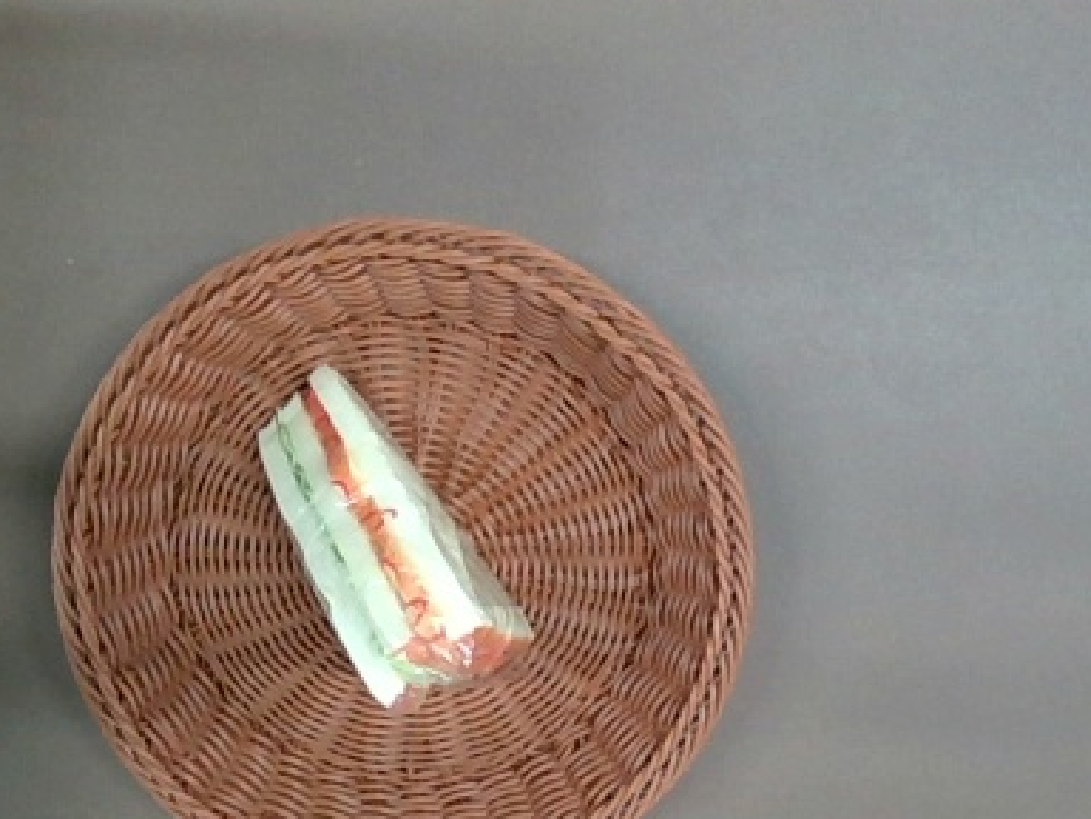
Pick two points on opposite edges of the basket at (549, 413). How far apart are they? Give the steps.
Real span ≈ 29.1 cm
Edges: (55, 560), (751, 560)
Apparent span = 751 − 55 = 696 px
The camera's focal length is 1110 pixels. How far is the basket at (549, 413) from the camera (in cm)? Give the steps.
Depth = focal length × real span / apparent span = 1110 × 29.1 / 696 = 46.4 cm
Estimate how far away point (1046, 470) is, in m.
0.517
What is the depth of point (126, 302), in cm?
48.9
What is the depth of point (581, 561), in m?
0.505
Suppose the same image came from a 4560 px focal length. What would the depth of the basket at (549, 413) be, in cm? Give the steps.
Depth = focal length × real span / apparent span = 4560 × 29.1 / 696 = 190.7 cm
